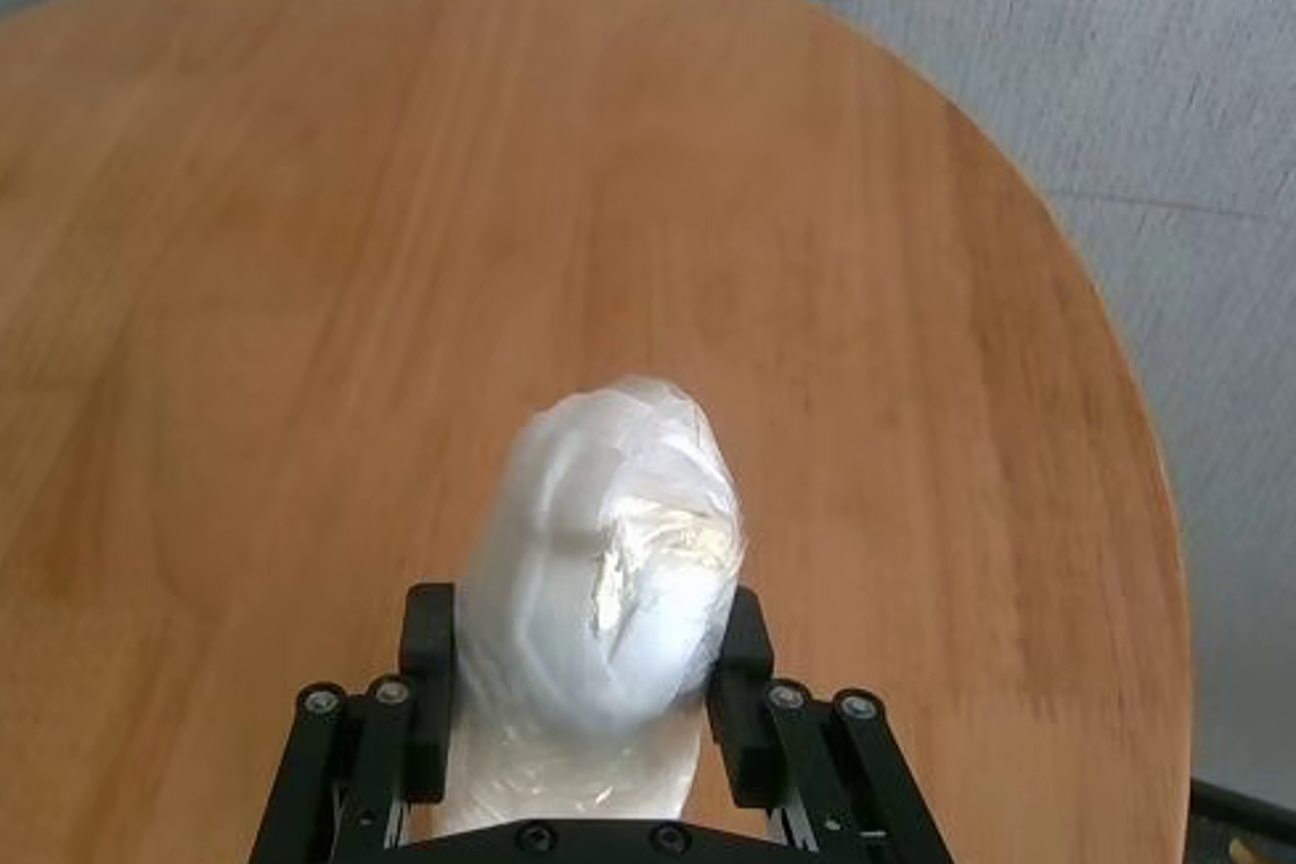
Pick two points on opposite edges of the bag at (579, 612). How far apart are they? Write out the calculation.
True size: about 3.9 cm
Edges: (458, 595), (723, 632)
Apparent size = sqrt((723 - 458)^2 + (632 - 595)^2) = 268 px
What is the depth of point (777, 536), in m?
0.261
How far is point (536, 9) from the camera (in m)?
0.430
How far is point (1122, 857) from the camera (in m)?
0.203
